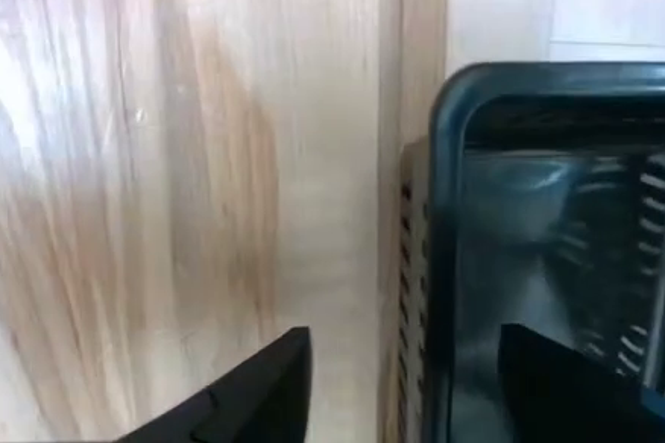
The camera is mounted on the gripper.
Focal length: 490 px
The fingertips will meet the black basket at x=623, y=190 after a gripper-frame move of 6.2 cm to the right, 2.8 cm up and 3.6 cm forward.
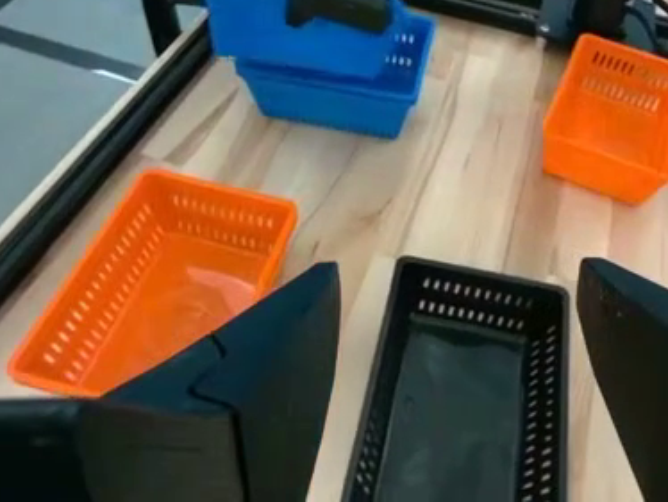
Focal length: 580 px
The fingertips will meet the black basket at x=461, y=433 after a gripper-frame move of 2.4 cm to the right, 21.3 cm down and 19.0 cm forward.
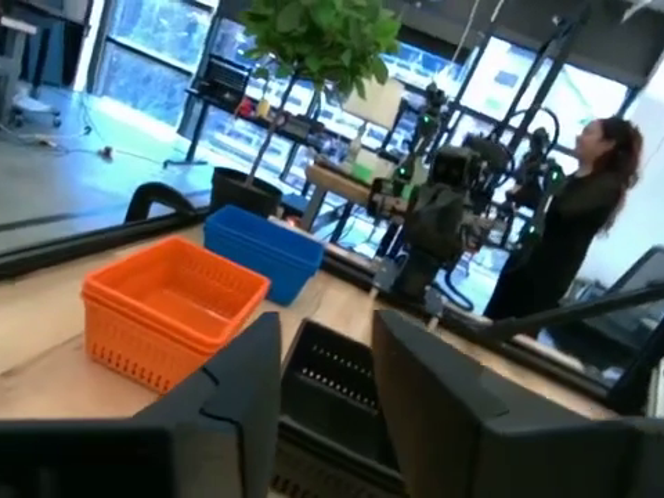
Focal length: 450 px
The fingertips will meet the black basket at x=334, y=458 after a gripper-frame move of 1.9 cm to the right, 15.3 cm down and 11.5 cm forward.
